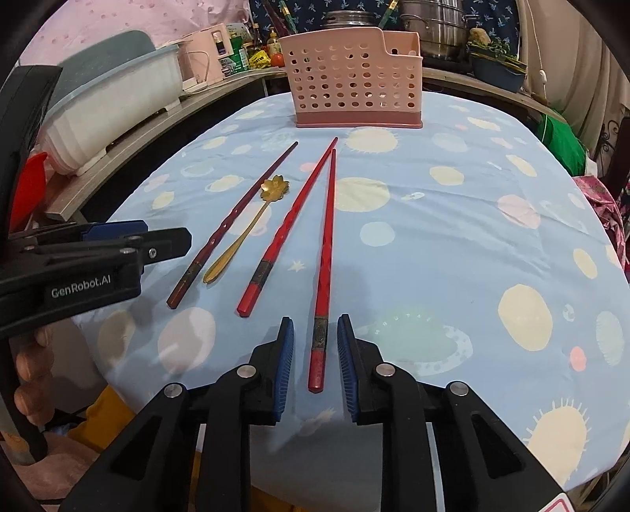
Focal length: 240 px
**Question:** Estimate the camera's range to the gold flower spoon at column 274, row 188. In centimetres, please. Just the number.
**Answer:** 21.0

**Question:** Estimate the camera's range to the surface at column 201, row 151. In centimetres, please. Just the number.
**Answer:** 33.5

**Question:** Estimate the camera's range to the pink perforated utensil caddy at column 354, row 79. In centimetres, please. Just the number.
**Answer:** 24.3

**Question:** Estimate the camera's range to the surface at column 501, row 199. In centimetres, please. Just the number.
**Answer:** 17.1

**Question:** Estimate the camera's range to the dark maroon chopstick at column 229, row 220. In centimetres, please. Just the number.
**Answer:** 19.8

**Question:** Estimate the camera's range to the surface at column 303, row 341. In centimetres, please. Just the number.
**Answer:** 12.6

